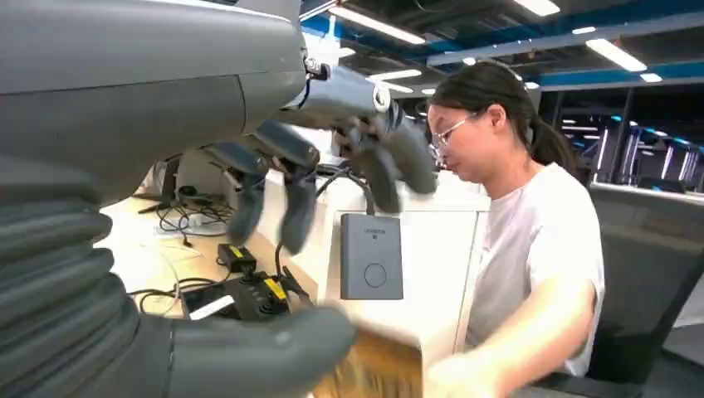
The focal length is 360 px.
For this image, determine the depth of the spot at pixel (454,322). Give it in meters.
~0.443 meters

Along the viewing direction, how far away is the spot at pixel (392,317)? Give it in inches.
~15.2 inches

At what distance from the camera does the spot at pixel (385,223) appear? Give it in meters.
~0.334 meters

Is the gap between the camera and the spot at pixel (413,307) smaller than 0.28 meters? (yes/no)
No

